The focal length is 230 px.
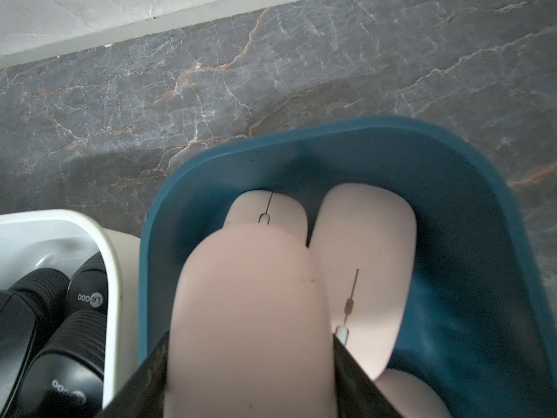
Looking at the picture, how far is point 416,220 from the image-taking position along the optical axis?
0.151 metres

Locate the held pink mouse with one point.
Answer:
[249,289]

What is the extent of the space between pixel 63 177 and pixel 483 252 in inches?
12.26

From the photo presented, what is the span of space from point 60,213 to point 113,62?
0.558ft

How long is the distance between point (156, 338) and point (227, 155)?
9.3cm

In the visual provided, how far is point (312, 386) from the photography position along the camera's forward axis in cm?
7.1

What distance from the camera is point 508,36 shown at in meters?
0.178

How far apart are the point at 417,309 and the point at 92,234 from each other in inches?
7.61

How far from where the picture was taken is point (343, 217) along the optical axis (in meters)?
0.146

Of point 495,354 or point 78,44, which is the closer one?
point 495,354

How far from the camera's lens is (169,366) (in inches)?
2.81

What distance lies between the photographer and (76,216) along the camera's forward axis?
0.402 feet

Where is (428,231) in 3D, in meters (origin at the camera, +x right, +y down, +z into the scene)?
(0.085, 0.012, 0.146)

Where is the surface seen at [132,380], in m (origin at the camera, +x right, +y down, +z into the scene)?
(-0.042, 0.046, 0.063)

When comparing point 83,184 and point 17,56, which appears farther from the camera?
point 17,56

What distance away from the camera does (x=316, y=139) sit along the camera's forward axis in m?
0.114

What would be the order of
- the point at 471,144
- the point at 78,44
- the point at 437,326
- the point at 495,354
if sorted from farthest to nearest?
the point at 78,44 → the point at 471,144 → the point at 437,326 → the point at 495,354

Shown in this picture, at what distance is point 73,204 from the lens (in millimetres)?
197
